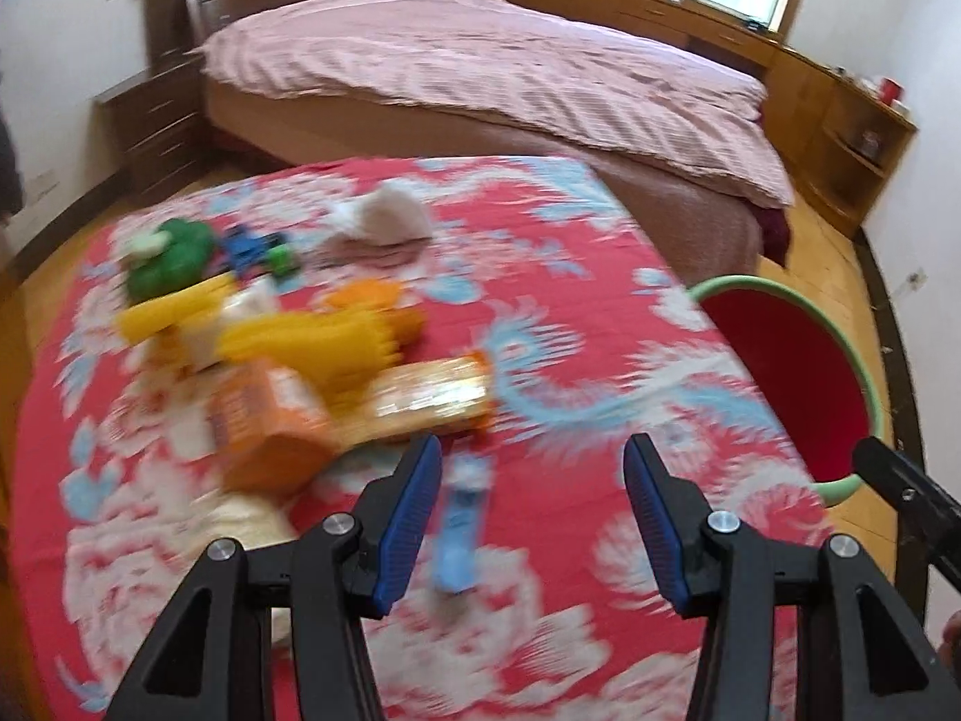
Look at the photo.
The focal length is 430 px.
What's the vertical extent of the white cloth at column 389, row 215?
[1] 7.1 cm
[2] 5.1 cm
2

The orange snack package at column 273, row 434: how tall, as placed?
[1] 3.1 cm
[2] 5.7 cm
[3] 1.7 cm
2

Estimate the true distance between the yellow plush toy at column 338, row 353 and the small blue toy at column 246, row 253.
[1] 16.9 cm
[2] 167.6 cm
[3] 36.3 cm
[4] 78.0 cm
1

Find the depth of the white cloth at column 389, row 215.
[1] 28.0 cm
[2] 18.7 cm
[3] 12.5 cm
1

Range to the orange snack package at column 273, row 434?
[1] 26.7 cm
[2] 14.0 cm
2

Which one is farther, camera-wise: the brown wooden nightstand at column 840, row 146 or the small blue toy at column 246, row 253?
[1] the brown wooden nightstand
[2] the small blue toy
1

